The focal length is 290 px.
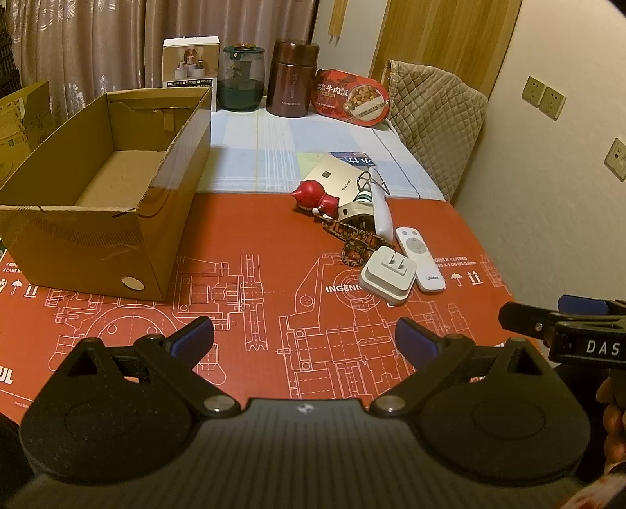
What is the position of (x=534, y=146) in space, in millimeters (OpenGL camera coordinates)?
(752, 334, -691)

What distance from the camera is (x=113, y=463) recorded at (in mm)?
34

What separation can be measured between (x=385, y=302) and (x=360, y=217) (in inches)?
5.05

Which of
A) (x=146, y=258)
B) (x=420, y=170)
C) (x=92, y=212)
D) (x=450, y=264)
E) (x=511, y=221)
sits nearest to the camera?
(x=92, y=212)

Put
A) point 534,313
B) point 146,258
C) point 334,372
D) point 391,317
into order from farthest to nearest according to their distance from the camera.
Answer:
point 391,317, point 334,372, point 146,258, point 534,313

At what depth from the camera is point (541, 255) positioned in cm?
71.3

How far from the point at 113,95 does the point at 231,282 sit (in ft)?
1.372

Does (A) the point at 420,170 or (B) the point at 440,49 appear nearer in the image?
(A) the point at 420,170

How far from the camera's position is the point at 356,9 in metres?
0.752

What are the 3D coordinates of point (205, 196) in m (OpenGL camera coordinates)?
(-0.154, 0.080, -0.427)

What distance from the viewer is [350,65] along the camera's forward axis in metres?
0.866

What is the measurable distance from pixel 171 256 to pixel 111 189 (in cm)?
21.7

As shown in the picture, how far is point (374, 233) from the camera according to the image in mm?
403

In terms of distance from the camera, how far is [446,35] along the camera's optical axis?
648mm

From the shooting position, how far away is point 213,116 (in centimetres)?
62.8

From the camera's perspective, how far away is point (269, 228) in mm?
401

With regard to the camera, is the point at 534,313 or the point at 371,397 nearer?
the point at 534,313

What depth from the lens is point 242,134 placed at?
58.1 centimetres

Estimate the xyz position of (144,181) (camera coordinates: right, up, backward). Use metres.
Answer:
(-0.269, 0.112, -0.424)

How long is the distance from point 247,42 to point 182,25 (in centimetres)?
36.9

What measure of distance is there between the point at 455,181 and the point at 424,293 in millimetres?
808

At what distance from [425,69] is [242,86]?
1.766 feet

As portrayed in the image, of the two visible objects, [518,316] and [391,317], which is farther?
[391,317]
